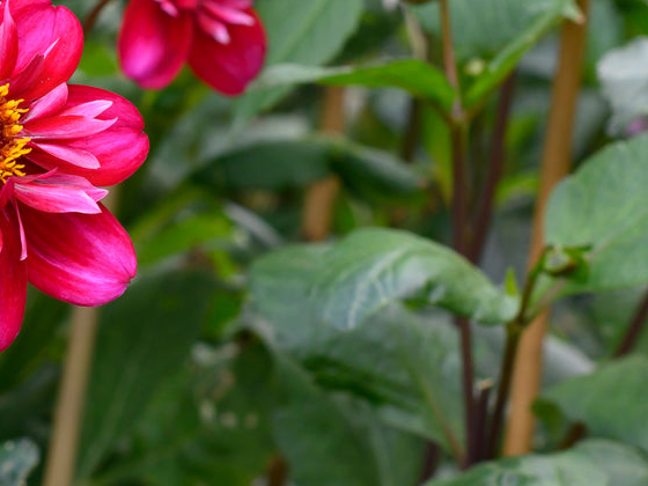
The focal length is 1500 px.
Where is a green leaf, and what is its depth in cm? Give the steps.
Pixel: (380, 278)
Endpoints: (252, 269), (516, 301)
Span in the image = sqrt((516 - 252)**2 + (301 - 269)**2) = 266 px
Actual span ~ 7.4 cm
Depth = focal length * actual span / span in the image = 1500 * 7.4 / 266 = 41.7 cm
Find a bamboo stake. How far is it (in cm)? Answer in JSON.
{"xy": [537, 234], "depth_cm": 53.0}
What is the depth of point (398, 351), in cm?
50.8
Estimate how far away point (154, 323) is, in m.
0.607
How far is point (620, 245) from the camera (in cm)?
43.6
